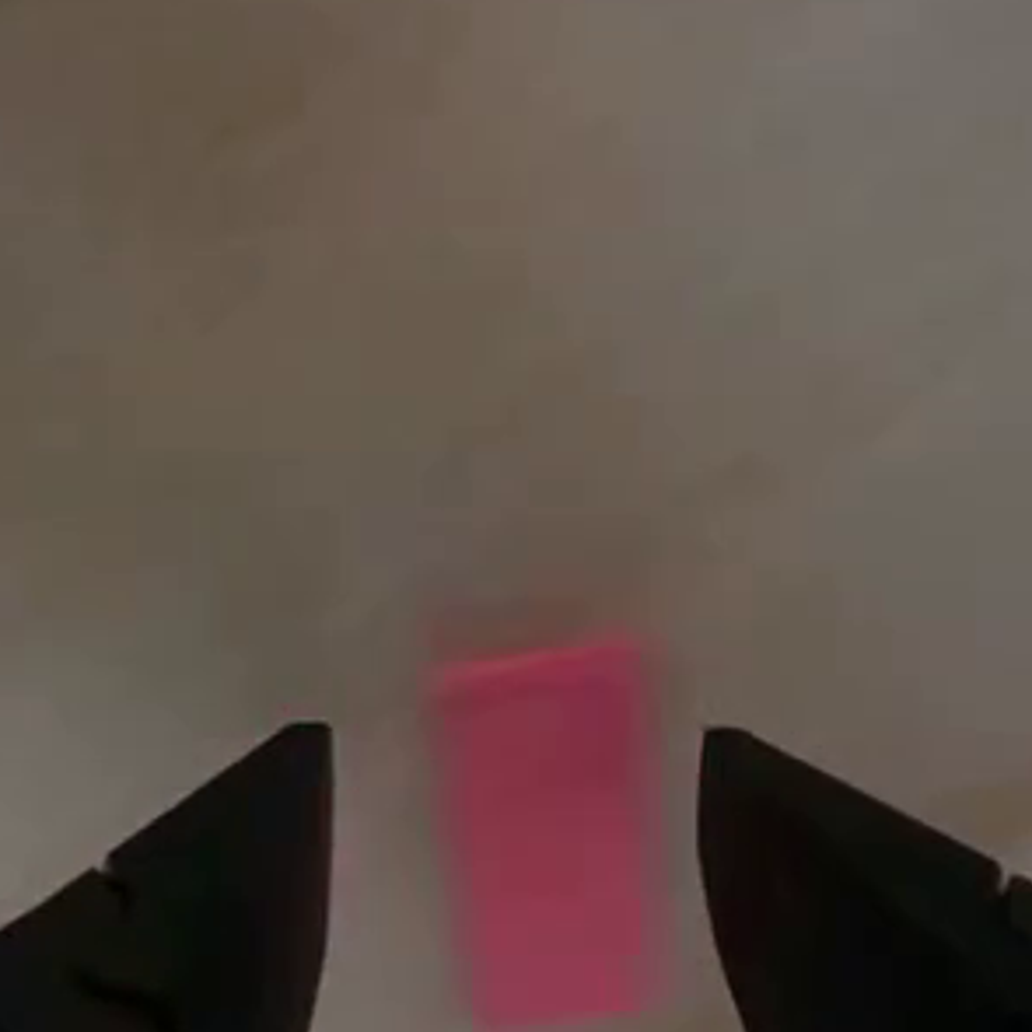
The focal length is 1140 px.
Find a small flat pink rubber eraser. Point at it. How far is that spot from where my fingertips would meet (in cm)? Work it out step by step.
Where the fingertips would meet: at (528, 785), depth ≈ 11.0 cm
Small flat pink rubber eraser: at (547, 834), depth ≈ 12.8 cm
Ahead = object depth − fingertip depth = 12.8 − 11.0 = 1.8 cm
Right of the fingertips ≈ 0.4 cm
Down from the fingertips ≈ 0.9 cm
Distance = √(ahead² + right² + down²) = √(1.8² + 0.4² + 0.9²) = 2.1 cm
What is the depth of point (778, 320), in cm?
11.0
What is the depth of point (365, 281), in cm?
10.3
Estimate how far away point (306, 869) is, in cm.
9.3
